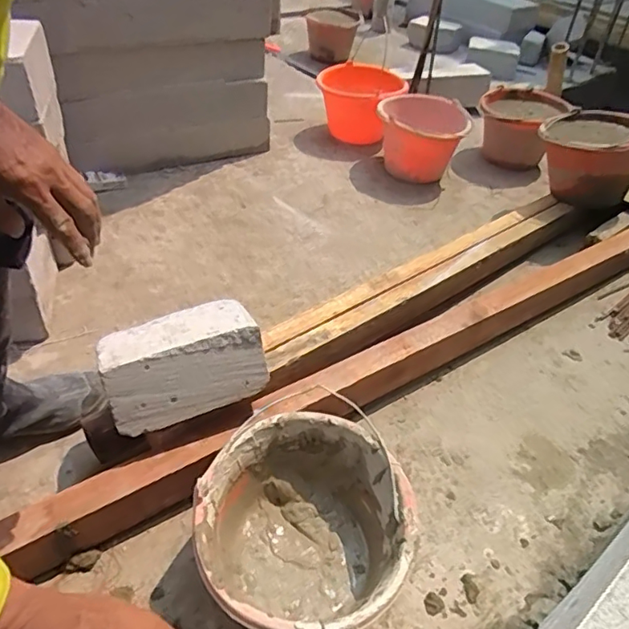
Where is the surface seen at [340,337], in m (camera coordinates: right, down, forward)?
(0.043, 0.038, 0.911)

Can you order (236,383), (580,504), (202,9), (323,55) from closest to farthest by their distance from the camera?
(236,383) < (580,504) < (202,9) < (323,55)

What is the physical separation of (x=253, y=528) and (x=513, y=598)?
0.34m

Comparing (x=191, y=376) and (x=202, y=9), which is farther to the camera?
(x=202, y=9)

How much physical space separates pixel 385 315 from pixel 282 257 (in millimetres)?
335

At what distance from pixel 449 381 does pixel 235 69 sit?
100.2 cm

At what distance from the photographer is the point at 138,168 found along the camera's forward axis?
1.41 meters

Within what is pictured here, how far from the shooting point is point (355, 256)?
4.032ft

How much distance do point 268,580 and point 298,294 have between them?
0.58 metres

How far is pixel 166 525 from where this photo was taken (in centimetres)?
72.8

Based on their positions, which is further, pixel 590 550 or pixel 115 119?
pixel 115 119

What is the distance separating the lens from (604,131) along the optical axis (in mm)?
1307

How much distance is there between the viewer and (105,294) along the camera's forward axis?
1.06 meters

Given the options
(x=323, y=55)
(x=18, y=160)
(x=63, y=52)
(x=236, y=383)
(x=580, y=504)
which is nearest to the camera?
(x=18, y=160)

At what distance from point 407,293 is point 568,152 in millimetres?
620

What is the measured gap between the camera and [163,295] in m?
1.06

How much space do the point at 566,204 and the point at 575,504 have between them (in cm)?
75.8

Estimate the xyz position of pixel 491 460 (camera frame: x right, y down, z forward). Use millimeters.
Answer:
(274, 226, 850)

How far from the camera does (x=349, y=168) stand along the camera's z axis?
157.7 centimetres

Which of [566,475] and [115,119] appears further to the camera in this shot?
[115,119]

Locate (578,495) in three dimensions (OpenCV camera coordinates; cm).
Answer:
(39.1, 26.7, 81.1)

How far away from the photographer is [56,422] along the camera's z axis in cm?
79.0

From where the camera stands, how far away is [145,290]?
1.07 m
